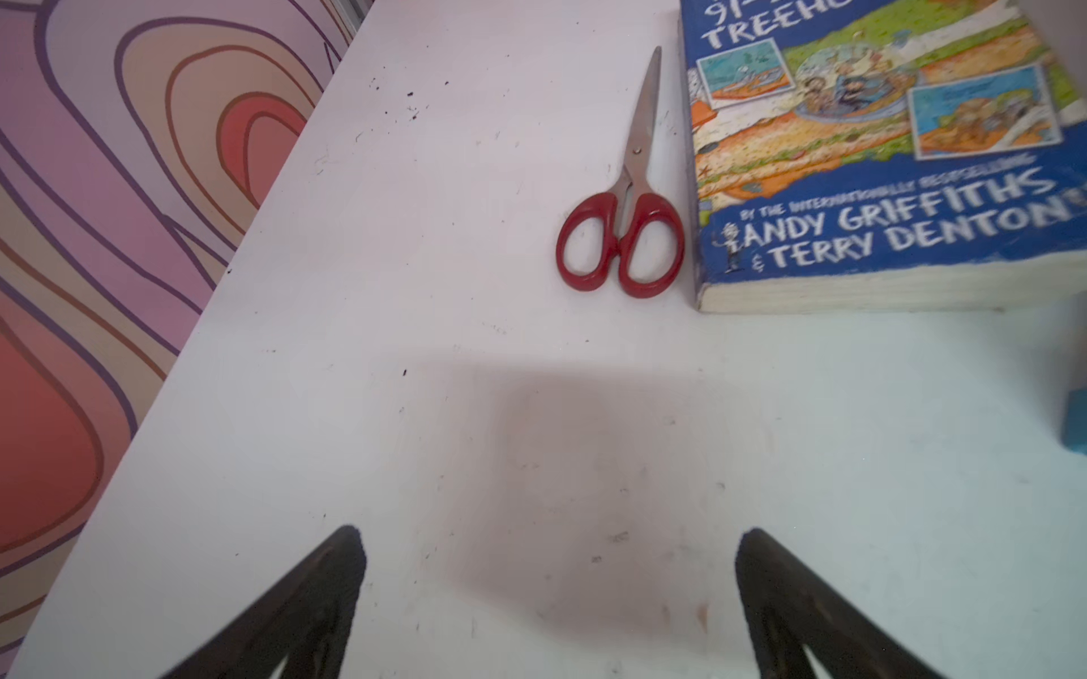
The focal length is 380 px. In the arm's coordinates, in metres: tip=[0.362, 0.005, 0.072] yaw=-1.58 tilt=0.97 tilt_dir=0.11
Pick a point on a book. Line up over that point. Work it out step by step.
Book: at (889, 163)
Spot straight below the gripper: (571, 549)
Offset right in the image ≈ 0.138 m
Offset up in the image ≈ 0.127 m
Image right, in the arm's axes = (cos(yaw), sin(yaw)) = (cos(-1.58), sin(-1.58)) = (-0.009, -1.000)
Image up, in the arm's axes = (-sin(yaw), cos(yaw)) = (1.000, -0.009)
Move = offset right × image right + offset up × image up = 0.138 × (-0.009, -1.000) + 0.127 × (1.000, -0.009) = (0.126, -0.139) m
Target = tip + move = (0.362, 0.005) + (0.126, -0.139) = (0.488, -0.134) m
Length of the move = √(0.126² + (-0.139)²) = 0.188 m
Lined up to begin with (within 0.02 m)? 0.188 ≥ 0.02, so no
